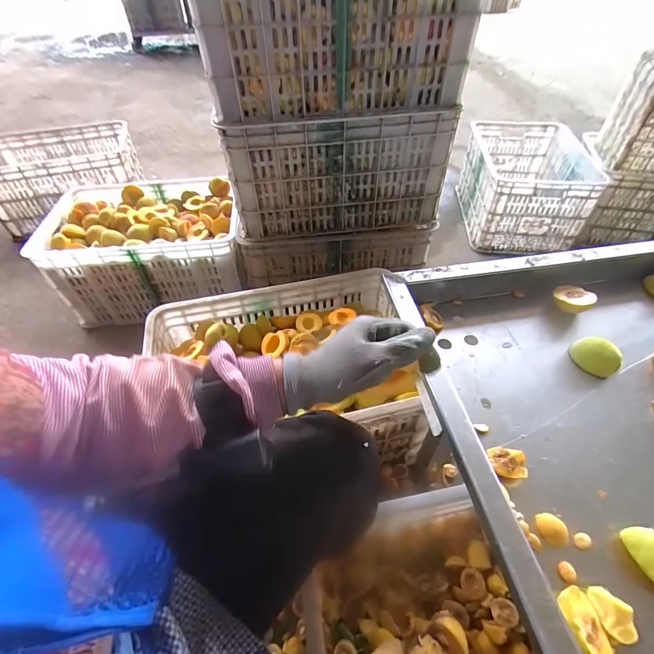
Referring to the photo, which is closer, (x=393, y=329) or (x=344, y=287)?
(x=393, y=329)

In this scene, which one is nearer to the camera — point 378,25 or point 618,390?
point 618,390

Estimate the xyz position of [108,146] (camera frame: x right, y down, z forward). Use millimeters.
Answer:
(-973, -804, 1614)

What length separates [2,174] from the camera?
1288mm

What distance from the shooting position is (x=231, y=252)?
0.961 metres

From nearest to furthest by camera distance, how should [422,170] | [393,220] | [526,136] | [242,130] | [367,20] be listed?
[367,20] < [242,130] < [422,170] < [393,220] < [526,136]

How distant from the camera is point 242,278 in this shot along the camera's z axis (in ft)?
3.379

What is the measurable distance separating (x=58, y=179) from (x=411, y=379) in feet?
4.933

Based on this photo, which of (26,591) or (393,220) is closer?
(26,591)

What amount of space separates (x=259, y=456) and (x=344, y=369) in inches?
3.70

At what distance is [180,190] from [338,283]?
68.0cm

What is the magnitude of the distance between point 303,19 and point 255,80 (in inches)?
4.93

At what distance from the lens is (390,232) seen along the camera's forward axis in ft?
3.088

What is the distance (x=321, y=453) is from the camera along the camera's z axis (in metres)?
0.349

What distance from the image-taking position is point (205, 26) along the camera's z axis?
1.950 ft

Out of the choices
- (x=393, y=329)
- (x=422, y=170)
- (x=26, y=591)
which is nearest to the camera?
(x=26, y=591)

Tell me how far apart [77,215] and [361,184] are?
0.846 metres

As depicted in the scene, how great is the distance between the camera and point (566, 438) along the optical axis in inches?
16.47

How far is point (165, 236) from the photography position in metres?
1.014

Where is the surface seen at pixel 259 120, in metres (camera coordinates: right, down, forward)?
(-0.133, -0.406, 0.714)

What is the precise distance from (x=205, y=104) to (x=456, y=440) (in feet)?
8.527

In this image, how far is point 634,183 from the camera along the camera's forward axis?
115.3 cm

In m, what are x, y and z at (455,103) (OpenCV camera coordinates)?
(0.258, -0.450, 0.730)
